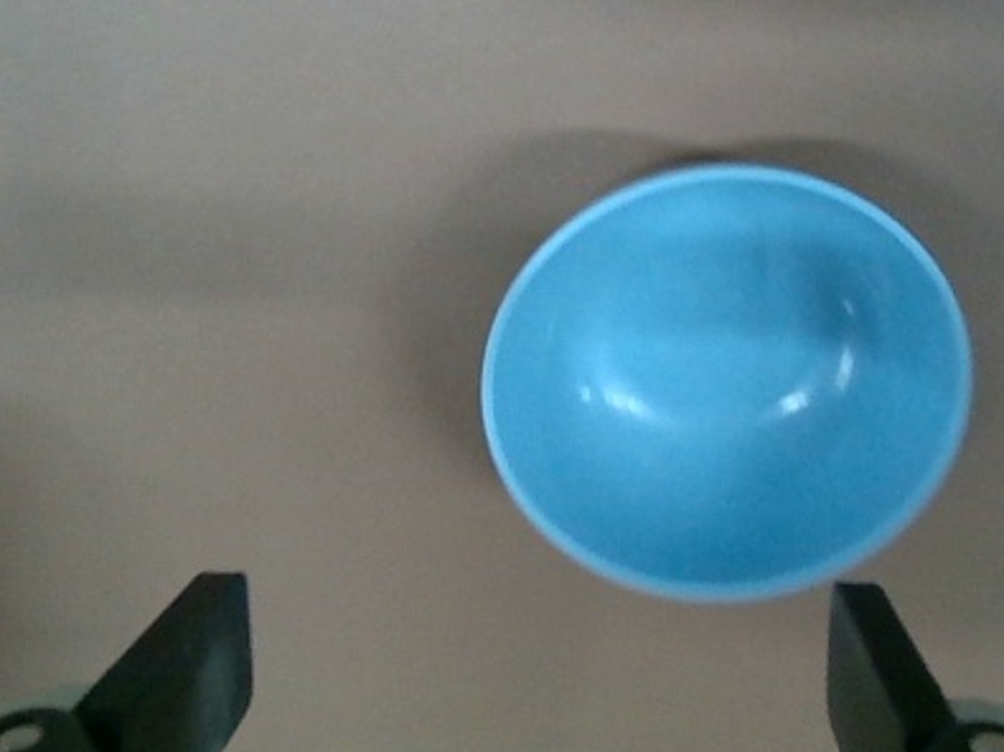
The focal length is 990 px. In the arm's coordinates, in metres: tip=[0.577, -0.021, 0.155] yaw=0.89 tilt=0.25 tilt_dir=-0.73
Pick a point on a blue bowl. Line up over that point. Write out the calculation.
Blue bowl: pixel (728, 367)
Going straight down, the gripper lands at: (574, 306)
Error right in the image ≈ 0.049 m
Error up in the image ≈ -0.027 m
Image right, in the arm's axes = (cos(yaw), sin(yaw)) = (cos(0.89), sin(0.89)) = (0.629, 0.777)
Image up, in the arm's axes = (-sin(yaw), cos(yaw)) = (-0.777, 0.629)
Move = error right * image right + error up * image up = 0.049 * (0.629, 0.777) + (-0.027) * (-0.777, 0.629) = (0.052, 0.021) m
New position = tip + move = (0.577, -0.021) + (0.052, 0.021) = (0.629, 0.000) m
Distance to move = sqrt(0.052^2 + 0.021^2) = 0.056 m
Already lined up (within 0.02 m)? 0.056 >= 0.02, so no
